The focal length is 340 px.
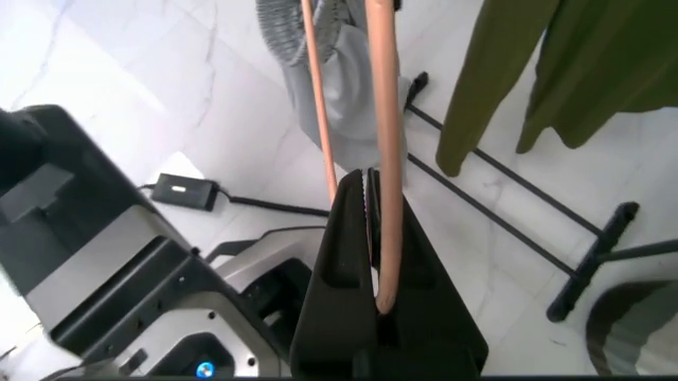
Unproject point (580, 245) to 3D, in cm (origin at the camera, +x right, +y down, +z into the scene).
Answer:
(70.2, 15.9, 95.6)

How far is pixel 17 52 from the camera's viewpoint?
4.741 feet

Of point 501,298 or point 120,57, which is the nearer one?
point 501,298

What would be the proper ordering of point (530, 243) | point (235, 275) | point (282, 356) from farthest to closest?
1. point (530, 243)
2. point (235, 275)
3. point (282, 356)

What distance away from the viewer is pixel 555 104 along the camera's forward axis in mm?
524

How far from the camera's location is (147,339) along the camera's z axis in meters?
0.334

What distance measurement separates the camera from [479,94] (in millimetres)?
481

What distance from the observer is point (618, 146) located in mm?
1028

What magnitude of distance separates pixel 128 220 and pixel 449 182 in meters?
0.906

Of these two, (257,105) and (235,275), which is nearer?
(235,275)

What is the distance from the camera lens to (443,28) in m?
1.244

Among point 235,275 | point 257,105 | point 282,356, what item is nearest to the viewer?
point 282,356

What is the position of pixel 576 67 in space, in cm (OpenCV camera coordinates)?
(32.5, -16.3, 44.8)

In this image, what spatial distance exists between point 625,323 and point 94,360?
37.49 inches

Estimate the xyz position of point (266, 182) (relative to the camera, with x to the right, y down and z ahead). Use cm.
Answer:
(-22.5, -2.3, 114.2)

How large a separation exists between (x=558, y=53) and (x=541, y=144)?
713mm

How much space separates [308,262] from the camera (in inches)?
31.66

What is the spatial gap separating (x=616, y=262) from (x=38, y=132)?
1.288 metres

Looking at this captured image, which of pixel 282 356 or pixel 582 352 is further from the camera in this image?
pixel 582 352

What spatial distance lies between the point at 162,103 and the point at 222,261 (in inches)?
30.34

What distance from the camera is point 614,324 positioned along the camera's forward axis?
2.463ft

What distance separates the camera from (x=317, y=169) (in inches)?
44.64

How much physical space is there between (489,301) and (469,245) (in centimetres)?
16.3
